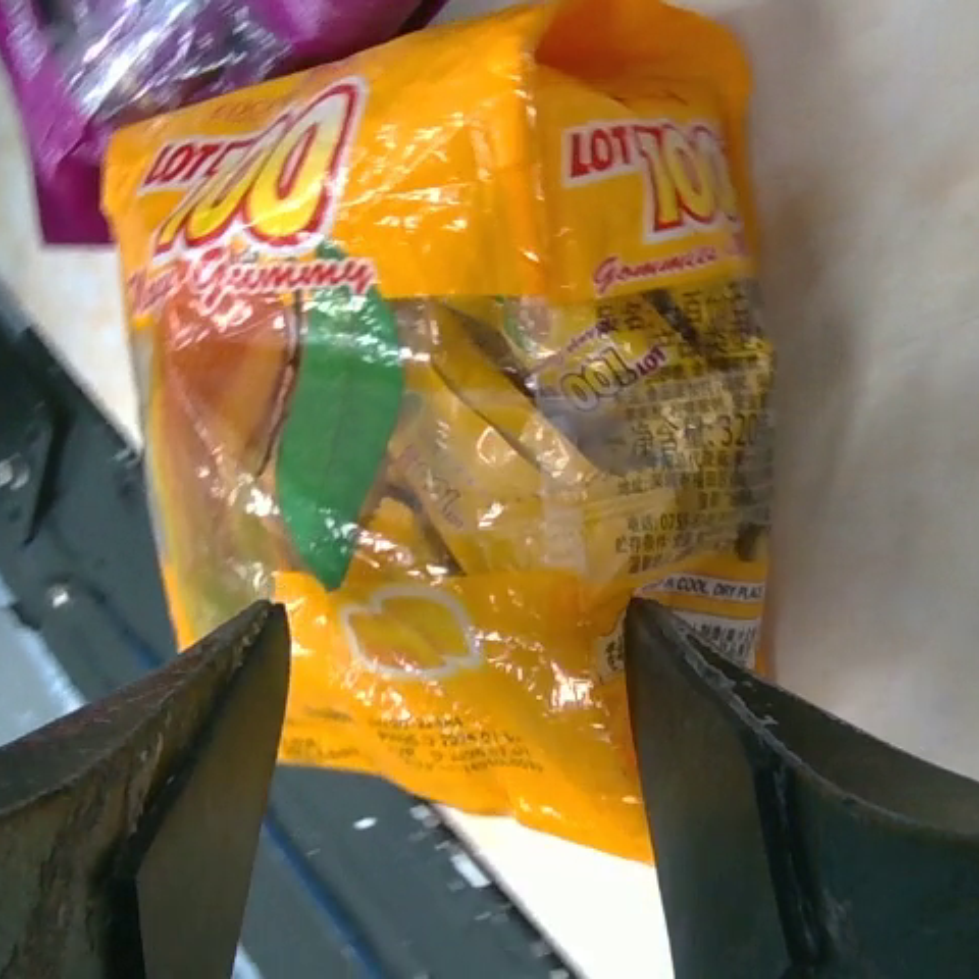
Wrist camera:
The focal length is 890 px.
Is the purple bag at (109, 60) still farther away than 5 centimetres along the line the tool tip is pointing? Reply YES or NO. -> YES
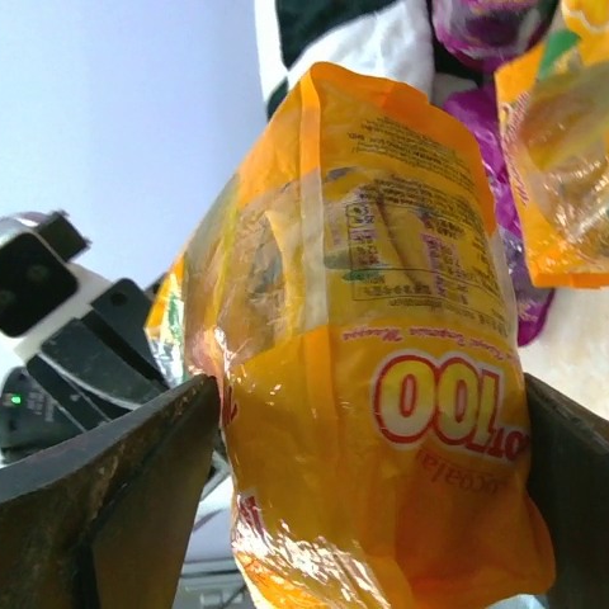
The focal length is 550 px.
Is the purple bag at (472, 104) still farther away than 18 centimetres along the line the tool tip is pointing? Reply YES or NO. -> YES
